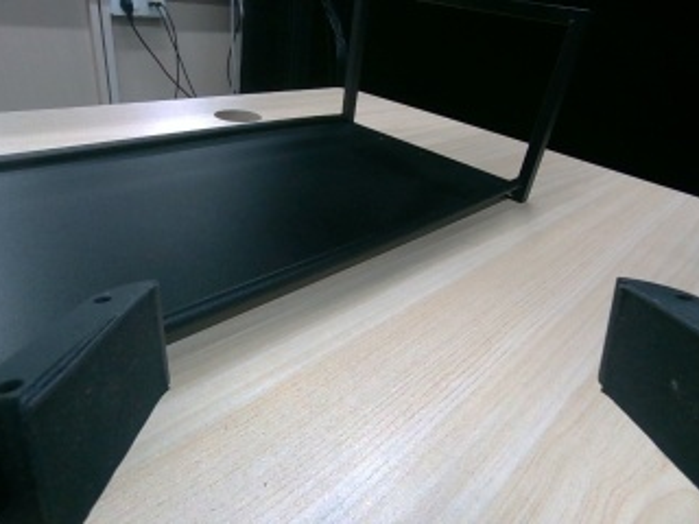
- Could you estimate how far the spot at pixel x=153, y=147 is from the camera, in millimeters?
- Looks like 368 mm.
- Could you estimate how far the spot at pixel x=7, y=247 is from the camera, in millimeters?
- Looks like 230 mm.
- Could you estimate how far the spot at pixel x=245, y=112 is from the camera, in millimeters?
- Looks like 524 mm.
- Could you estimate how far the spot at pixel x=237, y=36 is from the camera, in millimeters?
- Looks like 1761 mm.
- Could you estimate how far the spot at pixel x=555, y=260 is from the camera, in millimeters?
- Looks like 303 mm.
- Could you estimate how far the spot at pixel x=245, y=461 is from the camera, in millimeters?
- Looks like 151 mm.
